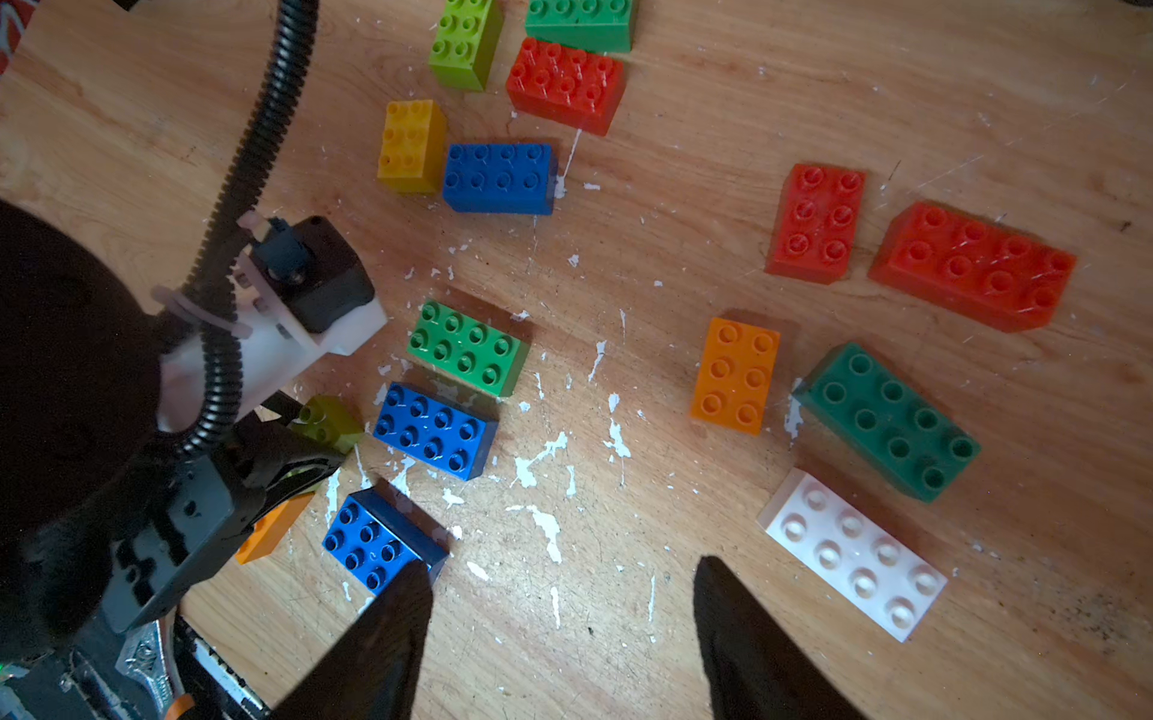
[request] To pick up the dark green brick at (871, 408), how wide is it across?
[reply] 35 mm
